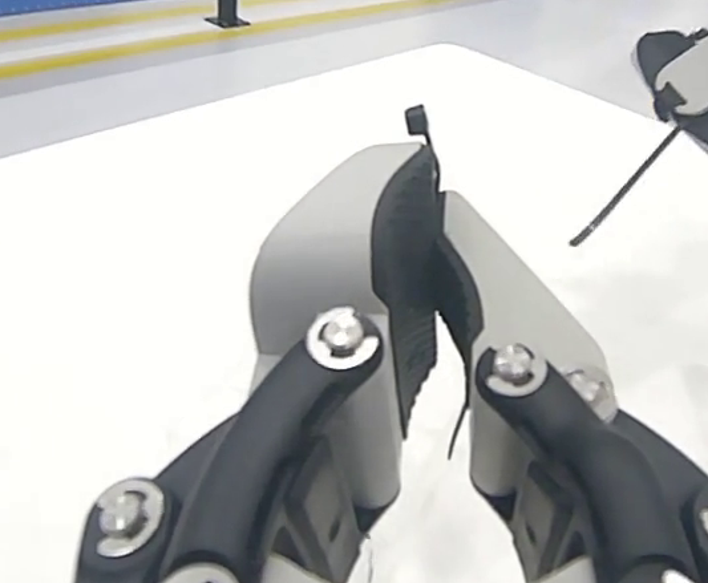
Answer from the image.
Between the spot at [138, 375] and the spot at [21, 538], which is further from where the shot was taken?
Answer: The spot at [138, 375]
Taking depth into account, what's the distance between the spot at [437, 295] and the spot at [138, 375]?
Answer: Approx. 23.4 cm
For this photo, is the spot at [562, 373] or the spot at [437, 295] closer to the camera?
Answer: The spot at [562, 373]
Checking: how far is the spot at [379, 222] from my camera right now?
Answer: Approx. 10.6 cm
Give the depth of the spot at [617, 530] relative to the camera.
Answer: Approx. 7.0 cm
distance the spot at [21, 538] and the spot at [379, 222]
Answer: Approx. 21.8 cm
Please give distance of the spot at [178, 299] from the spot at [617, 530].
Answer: Approx. 31.9 cm
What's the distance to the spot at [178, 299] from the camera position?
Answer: Approx. 36.3 cm
